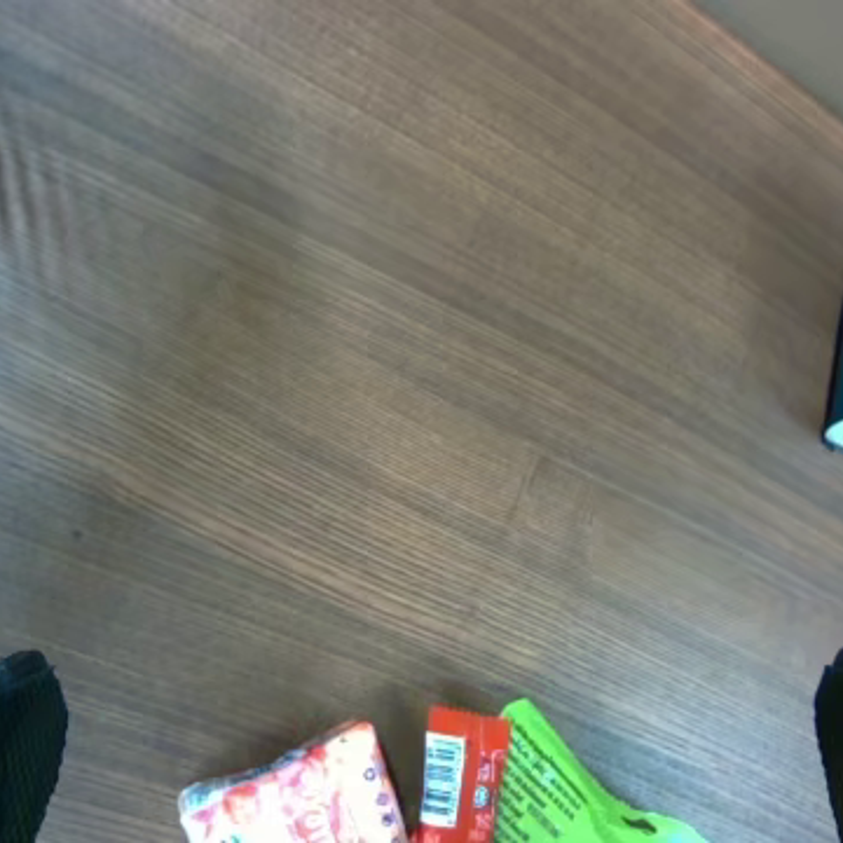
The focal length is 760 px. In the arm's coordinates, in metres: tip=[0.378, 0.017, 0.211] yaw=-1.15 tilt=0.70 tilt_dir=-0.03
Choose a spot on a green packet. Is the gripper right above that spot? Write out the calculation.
Green packet: at (560, 809)
Spot straight below the gripper: (249, 593)
Error right in the picture ~ 0.127 m
Error up in the picture ~ -0.089 m
Picture right, in the arm's axes = (cos(yaw), sin(yaw)) = (cos(-1.15), sin(-1.15)) = (0.408, -0.913)
Picture up, in the arm's axes = (-sin(yaw), cos(yaw)) = (0.913, 0.408)
Move = error right * picture right + error up * picture up = 0.127 * (0.408, -0.913) + (-0.089) * (0.913, 0.408) = (-0.029, -0.152) m
Target = tip + move = (0.378, 0.017) + (-0.029, -0.152) = (0.349, -0.135) m
Distance to move = sqrt((-0.029)**2 + (-0.152)**2) = 0.155 m
Lined up (within 0.02 m)? 0.155 >= 0.02, so no
